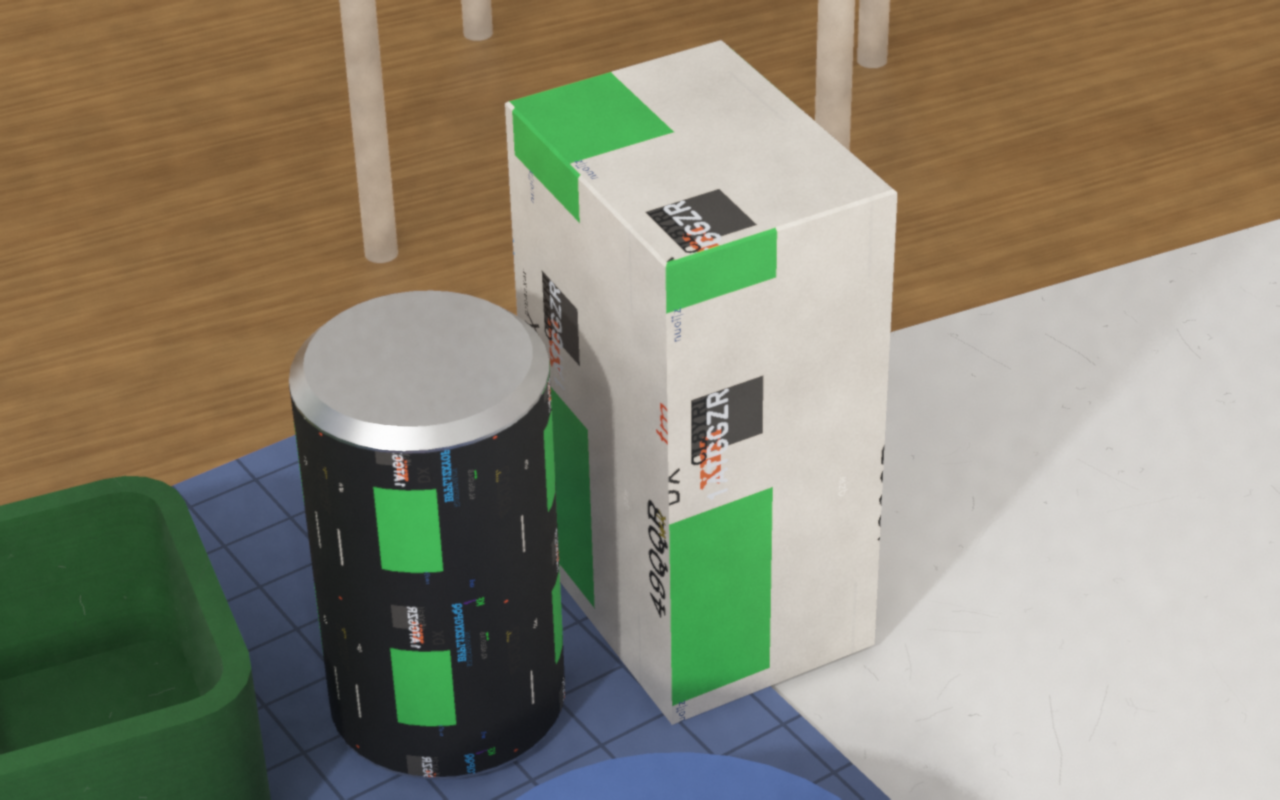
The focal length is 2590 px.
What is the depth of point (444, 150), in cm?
232.5
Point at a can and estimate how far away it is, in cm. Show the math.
Position in the image: (432, 530)
Edge pixels: (415, 291), (439, 778)
Apparent size = √((439 − 415)² + (778 − 291)²) = 488 px
Real size ≈ 13.3 cm
Depth = focal length × real size / apparent size = 2590 × 13.3 / 488 = 70.6 cm
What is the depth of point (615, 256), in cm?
65.2
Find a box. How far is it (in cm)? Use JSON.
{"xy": [707, 368], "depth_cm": 65.1}
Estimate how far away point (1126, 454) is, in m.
0.815
